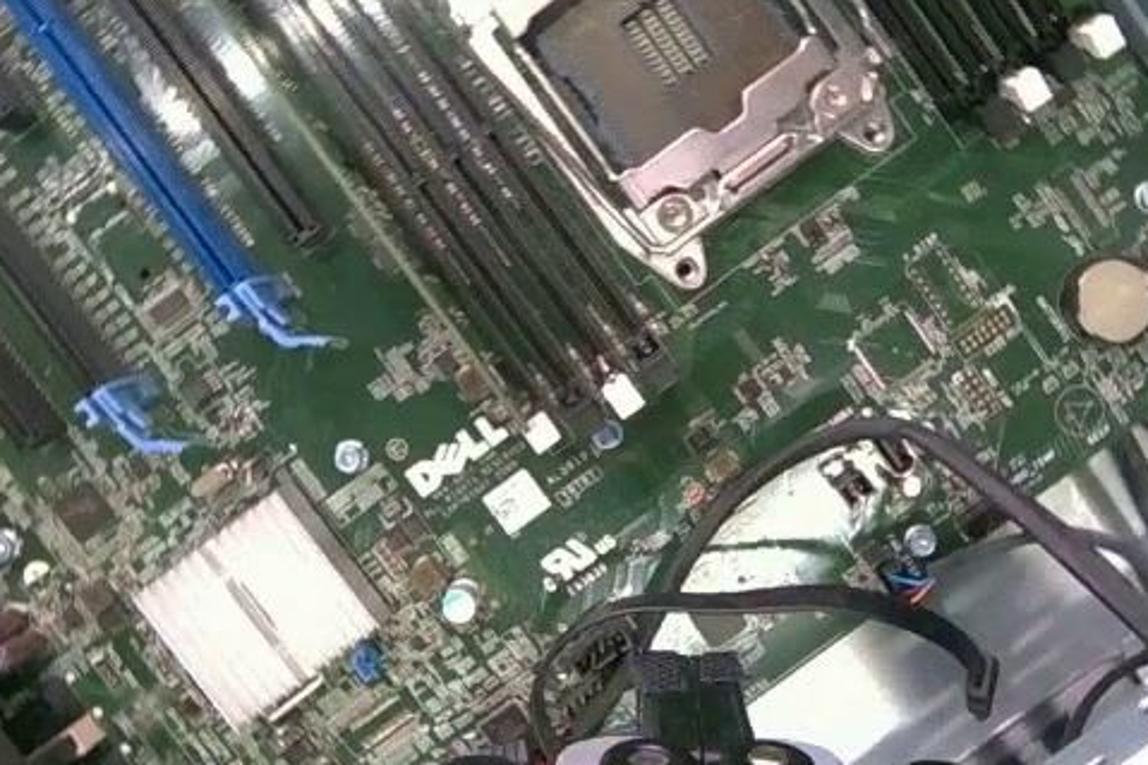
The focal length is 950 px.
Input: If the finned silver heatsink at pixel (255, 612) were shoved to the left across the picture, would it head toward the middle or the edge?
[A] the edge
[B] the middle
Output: [A] the edge
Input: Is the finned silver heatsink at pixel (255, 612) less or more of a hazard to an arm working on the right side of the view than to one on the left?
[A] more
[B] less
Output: [B] less
